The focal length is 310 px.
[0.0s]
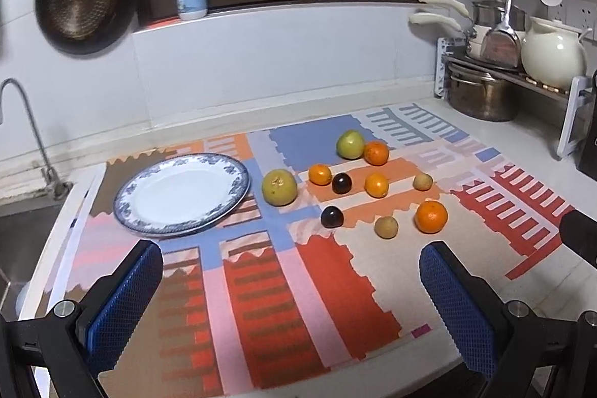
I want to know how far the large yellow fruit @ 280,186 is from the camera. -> 40.0 cm
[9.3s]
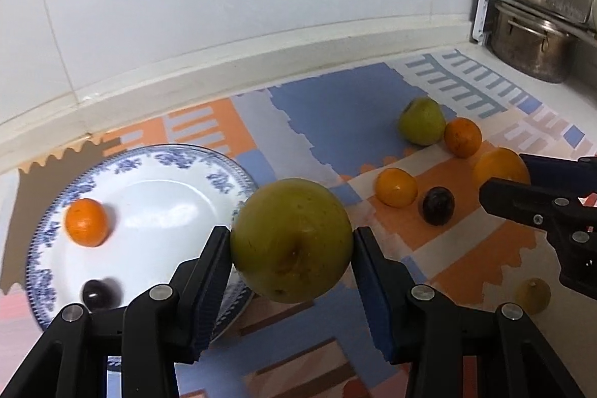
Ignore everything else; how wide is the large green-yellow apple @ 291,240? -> 4.3 cm
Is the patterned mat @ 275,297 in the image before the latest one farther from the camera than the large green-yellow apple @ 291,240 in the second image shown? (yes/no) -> Yes
